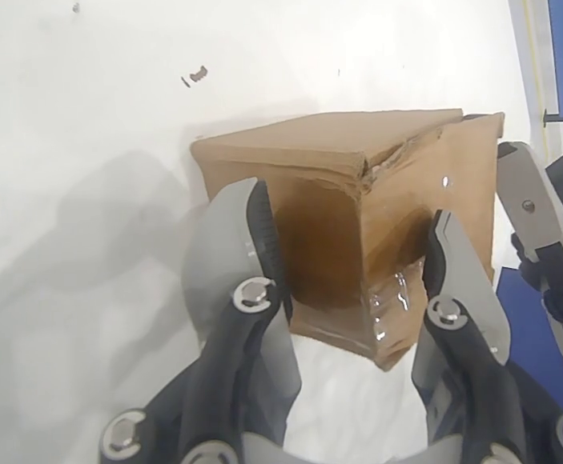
camera-to-carton at (339, 178) distance: 10.5 centimetres
Distance (point (206, 29), the carton at (339, 178)): 9.2 centimetres
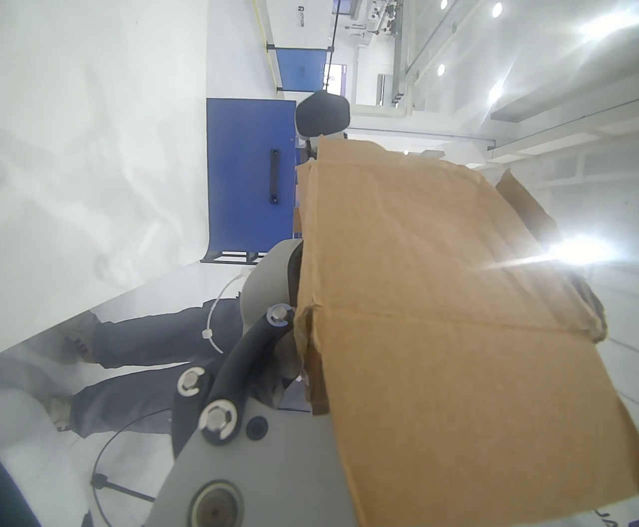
camera-to-point (544, 125) distance: 388.4 centimetres
Distance (point (365, 63), point (54, 318)): 717.2 centimetres
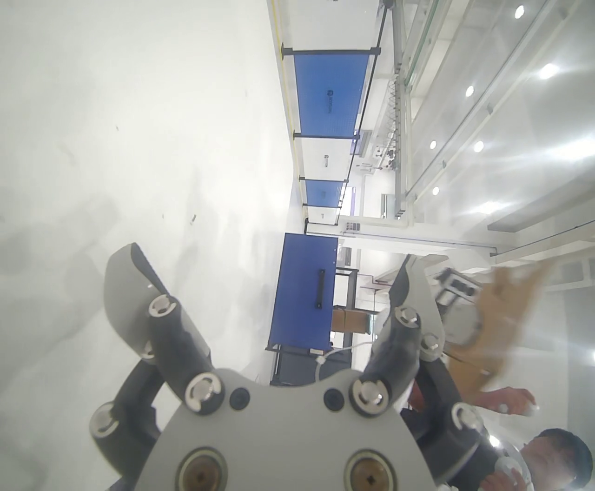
camera-to-point (47, 209) distance: 9.4 centimetres
Distance (point (92, 67), point (286, 332)): 74.0 centimetres
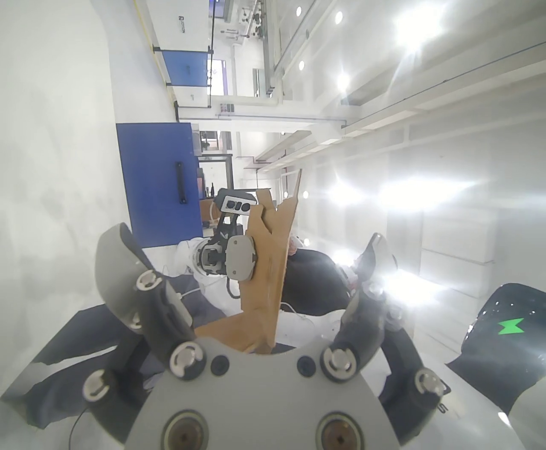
camera-to-point (384, 221) distance: 529.7 centimetres
Distance (point (428, 138), point (466, 61)): 147.4 centimetres
